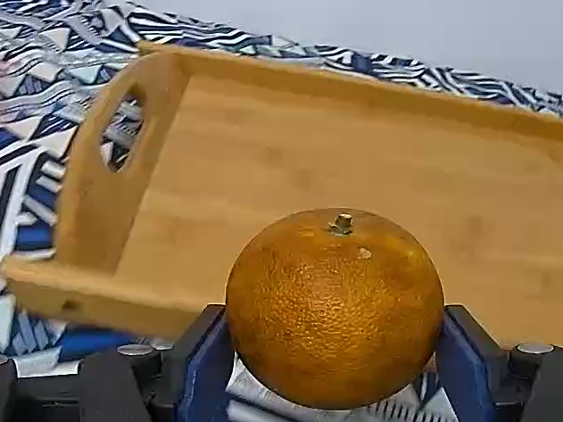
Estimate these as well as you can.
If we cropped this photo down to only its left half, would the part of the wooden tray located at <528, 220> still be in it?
no
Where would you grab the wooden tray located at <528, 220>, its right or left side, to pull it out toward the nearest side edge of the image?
right
